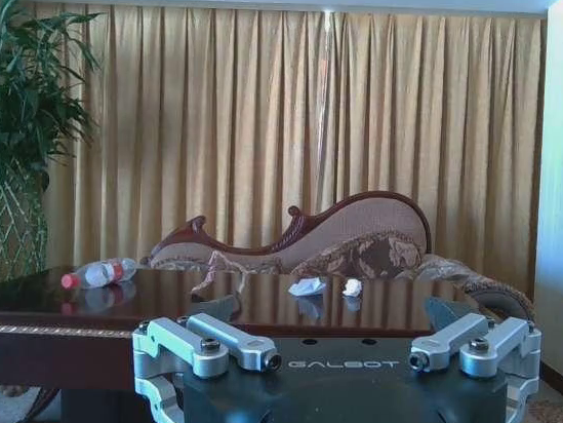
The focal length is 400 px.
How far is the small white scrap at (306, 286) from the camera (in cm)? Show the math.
True span ≈ 9.0 cm
Edges: (289, 288), (324, 285)
Span in the image = √((324 - 289)² + (288 - 285)²) = 35 px
Depth = focal length · true span / span in the image = 400 · 9.0 / 35 = 102.9 cm
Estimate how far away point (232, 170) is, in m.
2.926
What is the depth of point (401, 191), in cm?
292.6
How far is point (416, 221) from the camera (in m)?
2.338
